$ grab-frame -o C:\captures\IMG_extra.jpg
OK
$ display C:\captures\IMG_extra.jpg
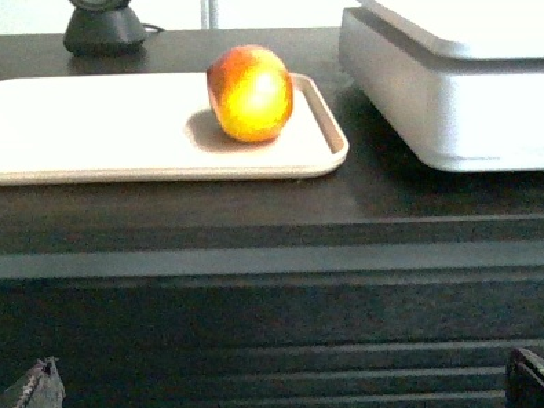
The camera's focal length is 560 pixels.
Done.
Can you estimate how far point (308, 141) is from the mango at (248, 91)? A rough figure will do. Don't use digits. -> Six centimetres
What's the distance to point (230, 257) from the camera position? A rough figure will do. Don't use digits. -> Thirty-one centimetres
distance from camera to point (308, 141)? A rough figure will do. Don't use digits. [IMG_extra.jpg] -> Forty-one centimetres
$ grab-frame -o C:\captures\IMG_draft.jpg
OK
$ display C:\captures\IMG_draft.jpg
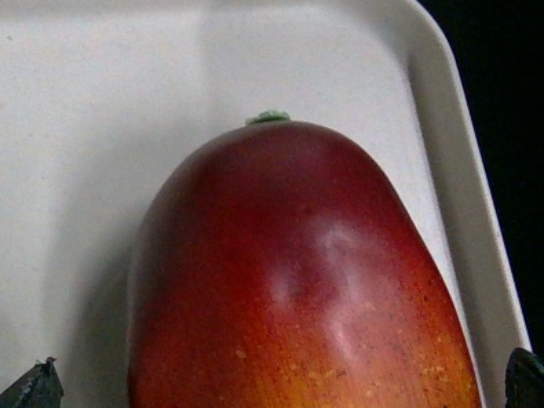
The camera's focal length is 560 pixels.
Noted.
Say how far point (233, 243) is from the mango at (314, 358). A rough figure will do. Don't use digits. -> Two centimetres
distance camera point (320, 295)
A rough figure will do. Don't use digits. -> Eight centimetres
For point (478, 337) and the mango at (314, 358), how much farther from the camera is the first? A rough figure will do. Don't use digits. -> Six centimetres
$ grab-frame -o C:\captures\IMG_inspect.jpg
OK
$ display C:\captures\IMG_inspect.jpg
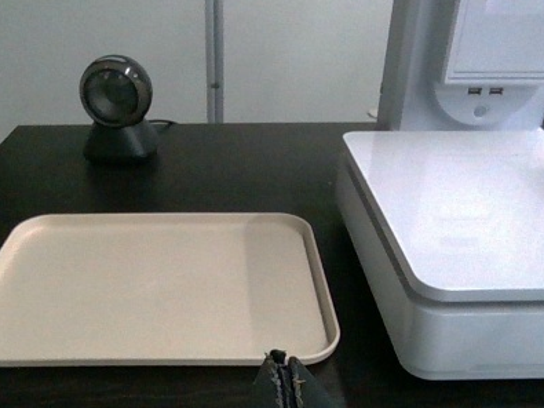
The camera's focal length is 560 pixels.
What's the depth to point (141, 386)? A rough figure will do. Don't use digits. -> Thirty-eight centimetres
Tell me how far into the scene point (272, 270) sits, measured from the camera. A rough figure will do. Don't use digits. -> Fifty-one centimetres
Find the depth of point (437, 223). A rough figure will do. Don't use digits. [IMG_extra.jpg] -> Thirty-one centimetres
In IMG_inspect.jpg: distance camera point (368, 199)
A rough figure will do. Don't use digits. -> Forty-seven centimetres
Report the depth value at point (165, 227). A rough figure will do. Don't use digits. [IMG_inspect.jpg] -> Fifty-eight centimetres
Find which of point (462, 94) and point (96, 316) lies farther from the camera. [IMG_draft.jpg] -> Point (462, 94)
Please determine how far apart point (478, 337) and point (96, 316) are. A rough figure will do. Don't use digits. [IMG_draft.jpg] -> Nine centimetres
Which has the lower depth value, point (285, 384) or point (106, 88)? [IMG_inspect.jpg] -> Point (285, 384)
